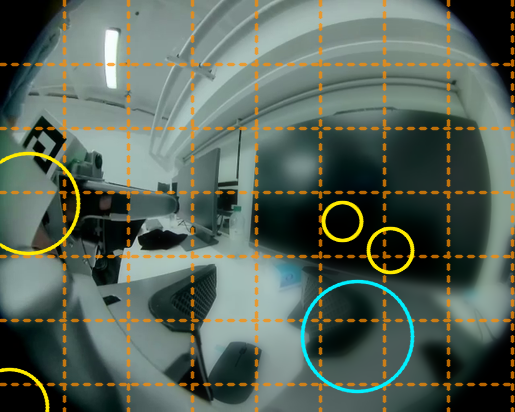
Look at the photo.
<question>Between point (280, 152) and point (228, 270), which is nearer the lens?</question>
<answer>Point (280, 152)</answer>
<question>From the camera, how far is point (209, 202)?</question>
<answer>0.420 m</answer>
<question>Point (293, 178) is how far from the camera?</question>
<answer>0.245 m</answer>
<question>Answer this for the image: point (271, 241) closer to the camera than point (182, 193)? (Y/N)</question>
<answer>Y</answer>
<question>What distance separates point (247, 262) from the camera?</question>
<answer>0.443 m</answer>
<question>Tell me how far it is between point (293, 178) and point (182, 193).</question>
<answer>0.671 m</answer>
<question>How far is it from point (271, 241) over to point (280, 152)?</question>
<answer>0.210 m</answer>
